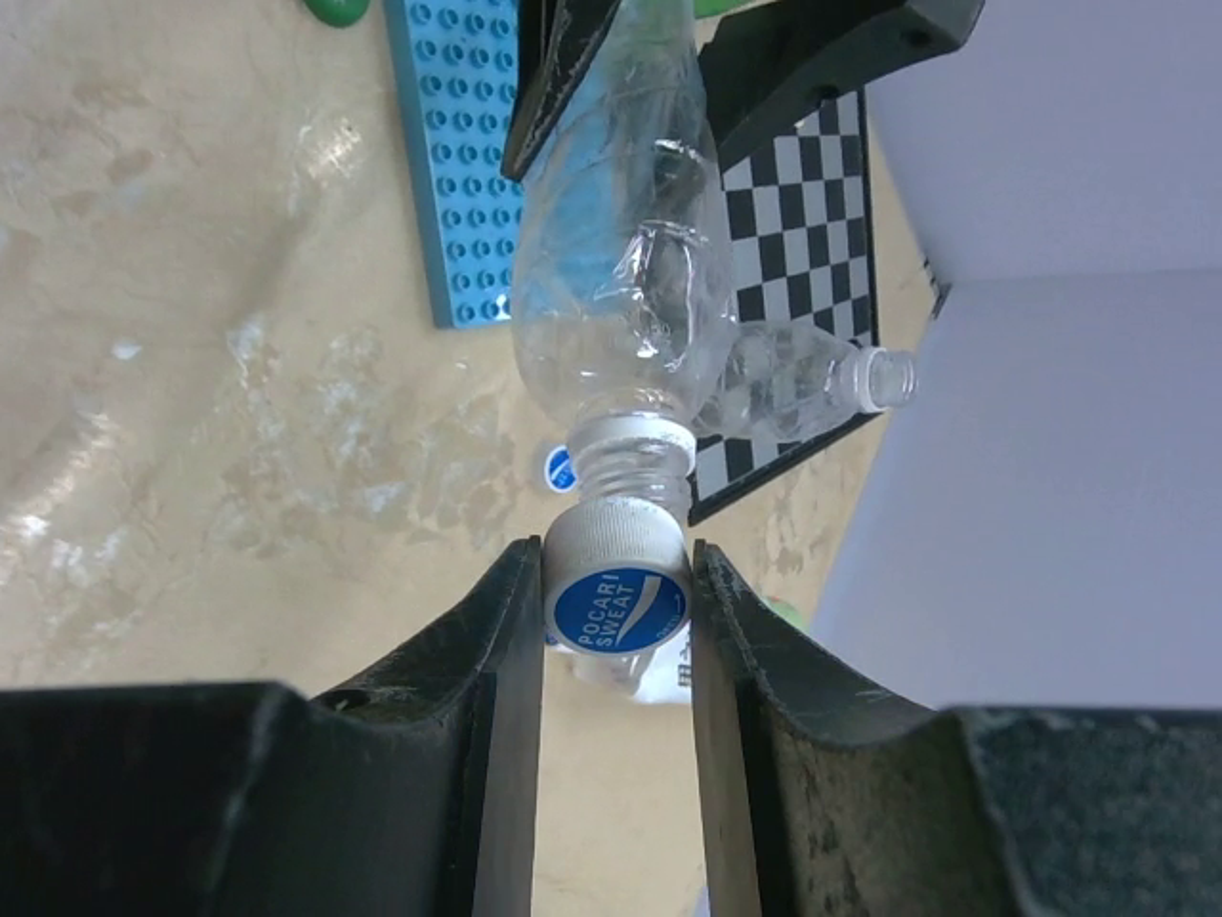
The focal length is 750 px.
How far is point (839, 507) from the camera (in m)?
0.755
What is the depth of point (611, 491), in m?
0.173
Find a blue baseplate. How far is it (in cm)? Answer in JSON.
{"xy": [451, 46], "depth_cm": 36.9}
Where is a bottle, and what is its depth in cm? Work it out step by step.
Pixel: (795, 381)
Endpoints: (804, 323), (804, 440)
Span in the image = 440 − 323 = 117 px
Actual span ≈ 5.9 cm
Depth = focal length × actual span / span in the image = 750 × 5.9 / 117 = 37.8 cm
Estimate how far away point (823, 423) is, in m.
0.382
